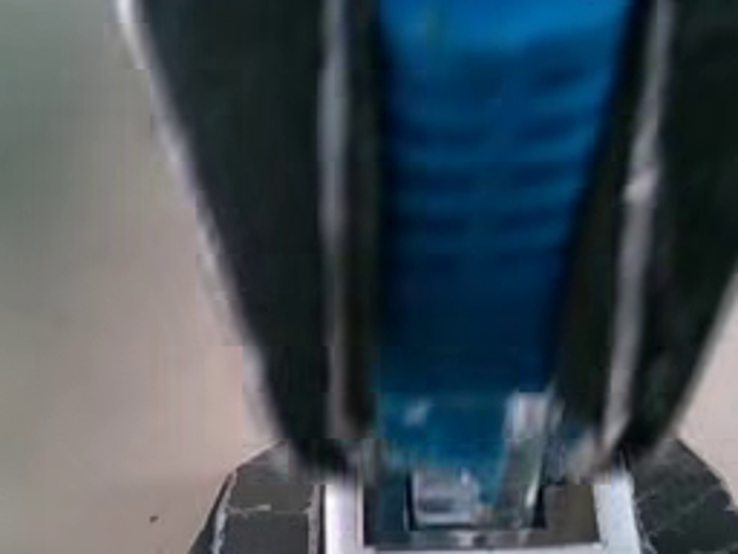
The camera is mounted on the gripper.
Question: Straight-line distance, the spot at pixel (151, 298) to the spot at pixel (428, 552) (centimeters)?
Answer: Roughly 5.3 cm.

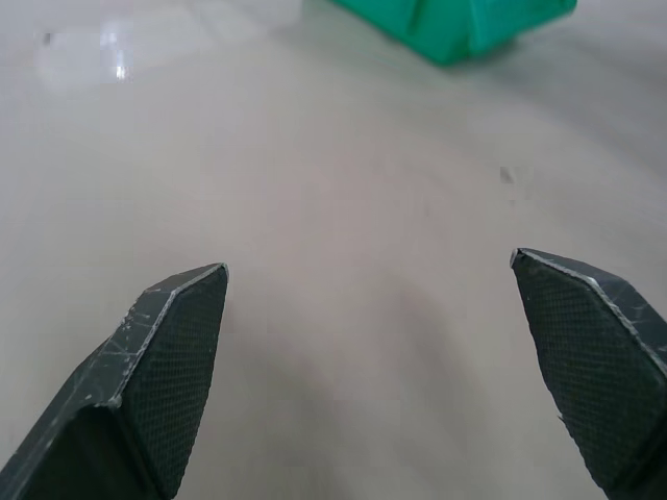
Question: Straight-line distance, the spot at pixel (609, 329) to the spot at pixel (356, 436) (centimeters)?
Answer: Roughly 6.9 cm.

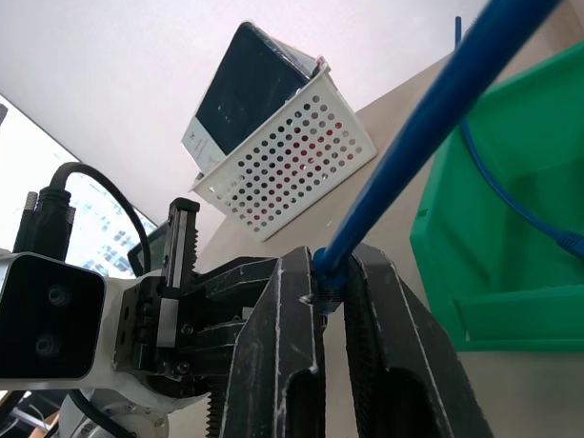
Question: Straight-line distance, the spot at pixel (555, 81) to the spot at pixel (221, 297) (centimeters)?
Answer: Roughly 24.2 cm.

